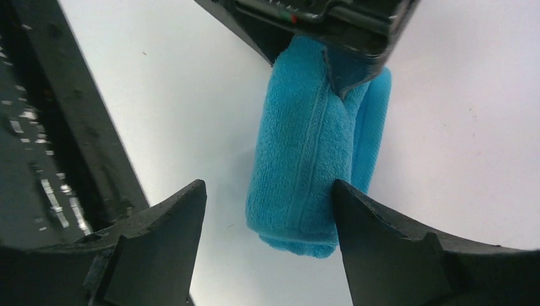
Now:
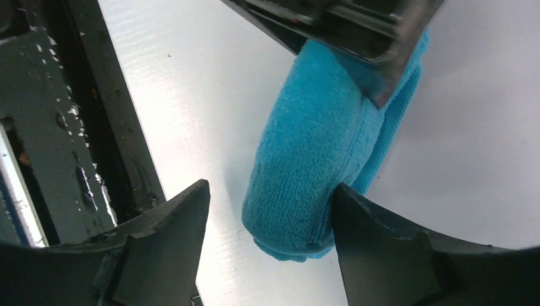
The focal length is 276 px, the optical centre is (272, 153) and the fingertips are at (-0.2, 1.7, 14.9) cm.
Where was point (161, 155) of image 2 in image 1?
[140, 159]
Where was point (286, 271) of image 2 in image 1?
[277, 271]
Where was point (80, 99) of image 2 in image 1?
[35, 101]
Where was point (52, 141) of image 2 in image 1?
[1, 151]
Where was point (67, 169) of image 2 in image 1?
[22, 182]
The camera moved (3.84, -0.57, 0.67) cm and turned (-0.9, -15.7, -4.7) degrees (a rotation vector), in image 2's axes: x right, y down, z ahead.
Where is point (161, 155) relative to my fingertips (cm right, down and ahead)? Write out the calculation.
Same point in image 1: (140, 159)
Lens distortion: small
With the camera's turn undone = (140, 159) rotated by (0.9, 15.7, 4.7) degrees = (224, 147)
Shift in x = 224 - 161 = 63 px
Pixels from centre = 224 - 272 = -48 px
Depth = (focal length × move right - pixels from centre × move ahead) / shift = (276 × 3.84 - (-48) × 0.67) / 63 = (1059.84 - (-32.16)) / 63 = 1092 / 63 = 17.3 cm
Right of the camera = (x - centre x) × depth / focal length = (161 - 272) × 17.3 / 276 = -7.0 cm
Down from the camera = (y - centre y) × depth / focal length = (155 - 153) × 17.3 / 276 = 0.1 cm
Offset = (right, down, depth) - fingertips = (-7.0, 0.1, 17.3) - (-0.2, 1.7, 14.9) = (-6.8, -1.6, 2.4) cm
Between the fingers? no
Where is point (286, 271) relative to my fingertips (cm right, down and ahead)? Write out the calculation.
Same point in image 1: (277, 271)
Lens distortion: small
With the camera's turn undone = (277, 271) rotated by (0.9, 15.7, 4.7) degrees = (345, 274)
Shift in x = 345 - 286 = 59 px
Pixels from centre = 345 - 272 = 73 px
Depth = (focal length × move right - pixels from centre × move ahead) / shift = (276 × 3.84 - 73 × 0.67) / 59 = (1059.84 - 48.91) / 59 = 1010.93 / 59 = 17.1 cm
Right of the camera = (x - centre x) × depth / focal length = (286 - 272) × 17.1 / 276 = 0.9 cm
Down from the camera = (y - centre y) × depth / focal length = (271 - 153) × 17.1 / 276 = 7.3 cm
Offset = (right, down, depth) - fingertips = (0.9, 7.3, 17.1) - (-0.2, 1.7, 14.9) = (1.1, 5.6, 2.2) cm
Between the fingers? no
